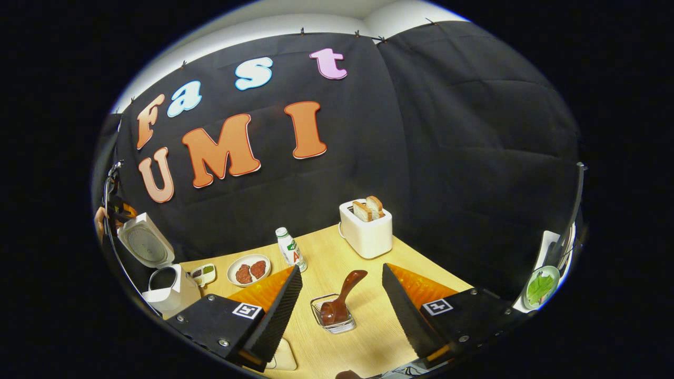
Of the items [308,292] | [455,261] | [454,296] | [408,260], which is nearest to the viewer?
[454,296]

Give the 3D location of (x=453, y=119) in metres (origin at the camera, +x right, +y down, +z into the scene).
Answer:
(0.496, -0.361, 0.535)

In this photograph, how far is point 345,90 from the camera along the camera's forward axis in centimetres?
71.8

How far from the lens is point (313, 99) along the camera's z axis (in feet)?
2.250

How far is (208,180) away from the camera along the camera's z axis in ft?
2.037

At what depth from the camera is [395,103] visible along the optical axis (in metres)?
0.813

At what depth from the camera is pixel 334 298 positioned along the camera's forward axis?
397mm

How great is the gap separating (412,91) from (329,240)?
93.8 cm

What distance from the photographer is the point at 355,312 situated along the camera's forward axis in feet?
1.094

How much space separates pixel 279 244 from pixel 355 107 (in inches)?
31.02

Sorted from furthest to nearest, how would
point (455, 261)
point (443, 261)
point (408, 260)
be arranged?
point (443, 261) > point (455, 261) > point (408, 260)

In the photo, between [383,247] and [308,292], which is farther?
[383,247]

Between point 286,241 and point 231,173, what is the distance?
0.457 metres

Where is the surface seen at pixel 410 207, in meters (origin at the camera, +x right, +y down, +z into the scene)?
(0.450, 0.099, 0.978)

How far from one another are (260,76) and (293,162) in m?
0.543

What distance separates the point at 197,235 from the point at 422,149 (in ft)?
4.368

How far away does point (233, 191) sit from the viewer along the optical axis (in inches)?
26.85

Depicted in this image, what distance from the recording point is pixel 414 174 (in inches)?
35.00

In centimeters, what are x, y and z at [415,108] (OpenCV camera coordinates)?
(40.0, -49.8, 71.2)

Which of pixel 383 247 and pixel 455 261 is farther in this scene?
pixel 455 261

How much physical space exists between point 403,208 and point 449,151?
0.539 metres

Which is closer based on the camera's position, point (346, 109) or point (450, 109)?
point (450, 109)

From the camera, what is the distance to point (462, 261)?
64.7 cm
